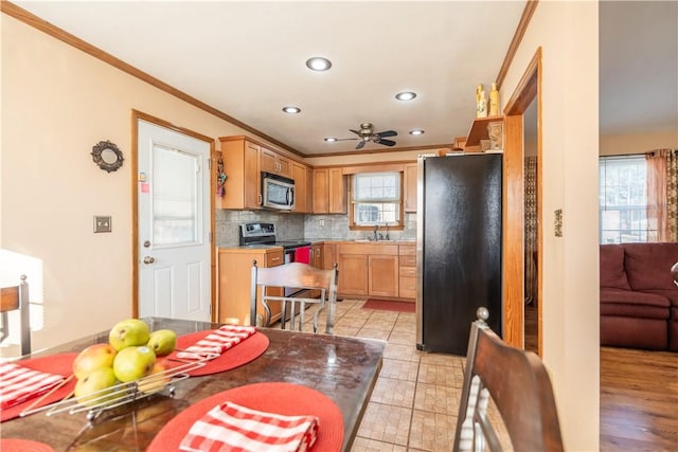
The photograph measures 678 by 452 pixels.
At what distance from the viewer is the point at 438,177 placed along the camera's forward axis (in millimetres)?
2715

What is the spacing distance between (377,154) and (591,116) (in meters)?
3.90

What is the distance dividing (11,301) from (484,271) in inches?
110

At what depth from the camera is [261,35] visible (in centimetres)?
204

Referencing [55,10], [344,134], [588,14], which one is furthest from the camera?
[344,134]

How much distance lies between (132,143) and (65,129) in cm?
46

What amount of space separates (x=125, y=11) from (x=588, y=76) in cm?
239

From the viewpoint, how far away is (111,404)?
69 cm

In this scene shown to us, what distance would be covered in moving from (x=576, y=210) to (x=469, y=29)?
1334 mm

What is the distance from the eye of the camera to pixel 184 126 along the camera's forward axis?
117 inches

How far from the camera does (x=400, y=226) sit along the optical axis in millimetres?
5195

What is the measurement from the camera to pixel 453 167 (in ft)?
8.74

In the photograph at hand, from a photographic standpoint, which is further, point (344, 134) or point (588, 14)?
point (344, 134)

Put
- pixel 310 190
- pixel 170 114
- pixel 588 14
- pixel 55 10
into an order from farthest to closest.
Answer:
pixel 310 190, pixel 170 114, pixel 55 10, pixel 588 14

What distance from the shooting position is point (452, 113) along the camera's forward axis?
3490mm

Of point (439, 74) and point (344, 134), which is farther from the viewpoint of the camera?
point (344, 134)

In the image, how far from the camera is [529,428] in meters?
0.44

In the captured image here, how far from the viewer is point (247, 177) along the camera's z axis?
138 inches

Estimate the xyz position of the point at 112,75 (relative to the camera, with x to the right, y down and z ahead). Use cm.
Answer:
(-167, -111, 233)

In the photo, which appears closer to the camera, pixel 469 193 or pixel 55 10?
pixel 55 10

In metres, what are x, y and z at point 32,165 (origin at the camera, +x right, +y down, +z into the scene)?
(-1.82, -0.36, 1.87)

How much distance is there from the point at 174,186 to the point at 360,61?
6.43ft

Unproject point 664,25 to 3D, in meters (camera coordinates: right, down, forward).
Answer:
(2.06, -1.27, 1.99)
